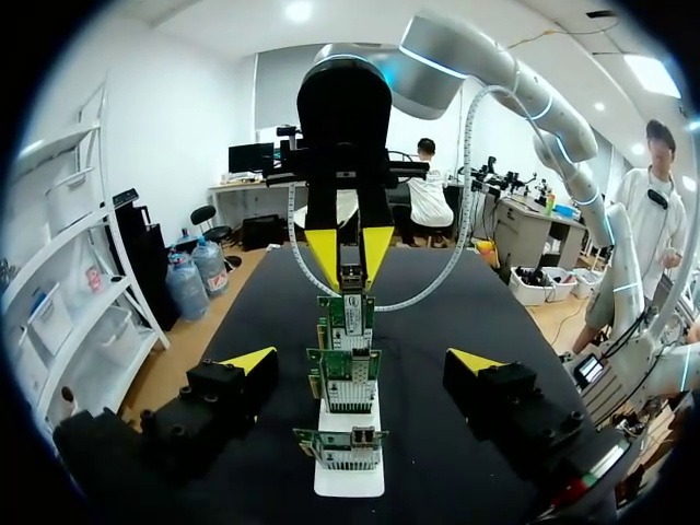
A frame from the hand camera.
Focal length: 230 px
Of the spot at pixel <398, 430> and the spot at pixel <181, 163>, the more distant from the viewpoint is the spot at pixel <181, 163>.
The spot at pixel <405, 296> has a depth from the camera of 50.3 centimetres.
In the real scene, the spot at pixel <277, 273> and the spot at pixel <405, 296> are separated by 32.7 centimetres, point to point.
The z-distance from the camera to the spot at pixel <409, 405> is 28.0 centimetres.
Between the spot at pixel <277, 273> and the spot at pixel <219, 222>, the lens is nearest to the spot at pixel <277, 273>.
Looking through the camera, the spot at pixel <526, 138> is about 228.3 centimetres away.
